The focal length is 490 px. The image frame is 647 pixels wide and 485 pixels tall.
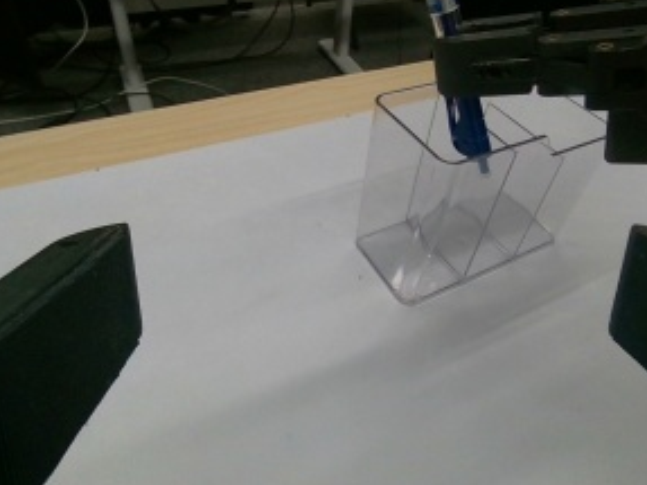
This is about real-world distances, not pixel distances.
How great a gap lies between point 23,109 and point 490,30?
1672mm

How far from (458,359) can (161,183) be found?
224 millimetres

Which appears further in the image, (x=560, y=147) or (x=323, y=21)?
(x=323, y=21)

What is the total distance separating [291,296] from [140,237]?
10.2 cm

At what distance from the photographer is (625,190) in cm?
36.4

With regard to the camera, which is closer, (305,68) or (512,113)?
(512,113)

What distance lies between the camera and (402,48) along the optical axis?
195.2 cm

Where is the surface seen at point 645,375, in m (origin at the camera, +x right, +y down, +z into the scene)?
(0.172, 0.071, 0.253)

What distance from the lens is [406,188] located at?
236 millimetres

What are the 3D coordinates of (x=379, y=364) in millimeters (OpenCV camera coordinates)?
(29, 62, 249)

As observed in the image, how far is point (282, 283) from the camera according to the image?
0.282m

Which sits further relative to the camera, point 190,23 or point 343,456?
point 190,23

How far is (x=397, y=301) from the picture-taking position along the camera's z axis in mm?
278

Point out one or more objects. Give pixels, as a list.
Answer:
- clear holder [456, 208]

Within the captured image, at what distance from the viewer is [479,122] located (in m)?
0.210

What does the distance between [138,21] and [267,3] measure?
22.38 inches

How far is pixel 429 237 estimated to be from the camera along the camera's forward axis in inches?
9.34

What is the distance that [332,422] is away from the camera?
0.227 m
